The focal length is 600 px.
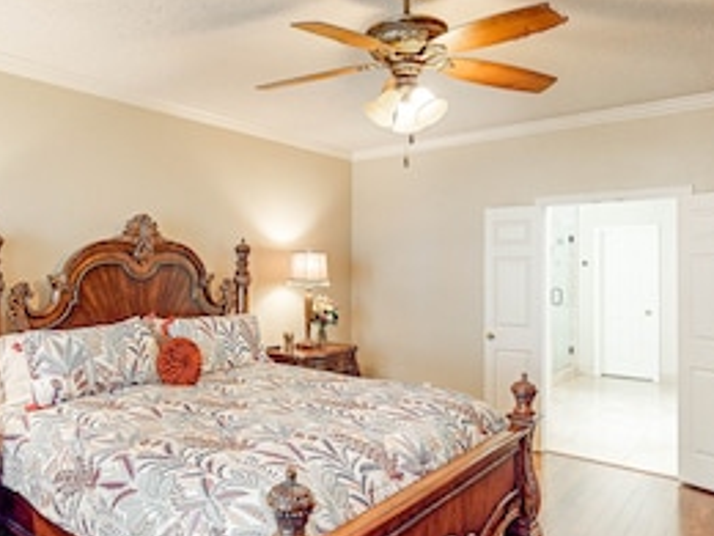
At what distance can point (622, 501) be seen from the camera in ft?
13.6

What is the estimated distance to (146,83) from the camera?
3.68 m

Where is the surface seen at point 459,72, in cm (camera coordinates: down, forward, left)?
(-88, 277, -42)

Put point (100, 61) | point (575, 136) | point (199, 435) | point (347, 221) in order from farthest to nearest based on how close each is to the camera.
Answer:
point (347, 221) > point (575, 136) > point (100, 61) > point (199, 435)

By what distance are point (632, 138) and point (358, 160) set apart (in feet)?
8.03

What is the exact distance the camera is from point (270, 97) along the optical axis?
411 cm

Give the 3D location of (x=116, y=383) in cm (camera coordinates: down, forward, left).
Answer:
(64, 315, 137)

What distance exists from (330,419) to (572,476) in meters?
2.65

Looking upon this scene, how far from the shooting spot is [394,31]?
2.38 m

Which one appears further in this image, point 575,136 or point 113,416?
point 575,136

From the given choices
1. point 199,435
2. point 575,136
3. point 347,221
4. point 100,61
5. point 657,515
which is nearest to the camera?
point 199,435

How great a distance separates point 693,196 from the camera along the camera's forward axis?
453 centimetres

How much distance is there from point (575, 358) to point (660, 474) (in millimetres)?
4430

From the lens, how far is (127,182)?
388 cm

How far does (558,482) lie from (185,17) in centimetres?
391

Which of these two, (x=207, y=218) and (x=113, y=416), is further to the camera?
(x=207, y=218)

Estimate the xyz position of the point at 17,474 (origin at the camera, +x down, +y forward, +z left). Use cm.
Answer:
(97, 259, 162)

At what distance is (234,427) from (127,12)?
198 cm

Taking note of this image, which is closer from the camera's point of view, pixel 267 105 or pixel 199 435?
pixel 199 435

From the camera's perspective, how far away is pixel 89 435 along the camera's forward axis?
2.39 meters

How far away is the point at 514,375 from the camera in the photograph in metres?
5.22

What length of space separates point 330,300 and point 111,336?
112 inches

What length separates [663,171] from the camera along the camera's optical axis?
467 centimetres
